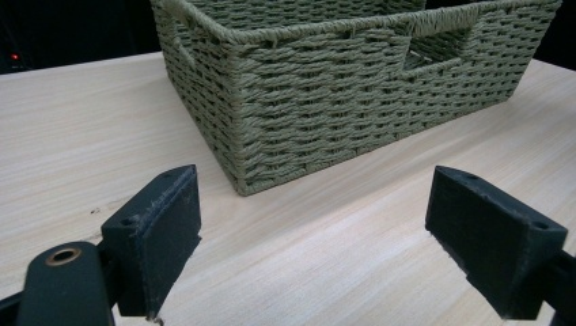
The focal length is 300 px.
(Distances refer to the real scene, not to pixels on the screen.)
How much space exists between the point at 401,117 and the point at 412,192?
0.254 ft

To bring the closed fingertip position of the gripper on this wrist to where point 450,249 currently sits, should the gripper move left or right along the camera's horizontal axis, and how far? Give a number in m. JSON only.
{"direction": "right", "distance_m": 0.041}

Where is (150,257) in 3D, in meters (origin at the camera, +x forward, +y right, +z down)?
(0.069, -0.032, 0.022)

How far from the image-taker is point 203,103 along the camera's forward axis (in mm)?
257

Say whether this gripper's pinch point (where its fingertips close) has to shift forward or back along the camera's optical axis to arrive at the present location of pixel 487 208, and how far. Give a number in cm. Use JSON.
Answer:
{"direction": "back", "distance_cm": 3.8}

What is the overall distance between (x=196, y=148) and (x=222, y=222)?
0.094 m

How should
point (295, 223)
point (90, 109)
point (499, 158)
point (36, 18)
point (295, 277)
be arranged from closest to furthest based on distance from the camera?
point (295, 277) → point (295, 223) → point (499, 158) → point (90, 109) → point (36, 18)

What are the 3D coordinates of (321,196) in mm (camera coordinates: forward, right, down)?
(240, 27, 27)

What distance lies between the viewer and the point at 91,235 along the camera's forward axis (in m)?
0.203

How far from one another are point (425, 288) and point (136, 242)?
0.178 metres

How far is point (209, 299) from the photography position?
174mm

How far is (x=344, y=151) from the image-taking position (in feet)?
0.871

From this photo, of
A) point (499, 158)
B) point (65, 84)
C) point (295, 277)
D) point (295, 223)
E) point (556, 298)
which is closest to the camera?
point (556, 298)

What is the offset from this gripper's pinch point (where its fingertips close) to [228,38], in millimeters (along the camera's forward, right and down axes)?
(54, -43, -79)

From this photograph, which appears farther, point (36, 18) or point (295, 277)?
point (36, 18)

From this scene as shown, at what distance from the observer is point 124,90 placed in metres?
0.362

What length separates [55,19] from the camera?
1059 mm

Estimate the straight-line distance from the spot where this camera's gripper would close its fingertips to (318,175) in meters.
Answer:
0.145

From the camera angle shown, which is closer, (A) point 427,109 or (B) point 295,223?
(B) point 295,223

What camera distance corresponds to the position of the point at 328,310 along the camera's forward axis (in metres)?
0.172

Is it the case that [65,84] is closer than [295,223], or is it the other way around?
[295,223]

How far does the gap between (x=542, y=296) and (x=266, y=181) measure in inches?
7.31

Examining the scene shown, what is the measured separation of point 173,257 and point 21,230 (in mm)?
200

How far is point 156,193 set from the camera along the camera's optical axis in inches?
3.10

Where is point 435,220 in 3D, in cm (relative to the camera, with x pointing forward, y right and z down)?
(9.6, 4.8, 1.9)

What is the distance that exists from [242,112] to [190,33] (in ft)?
0.277

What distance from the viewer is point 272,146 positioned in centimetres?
22.1
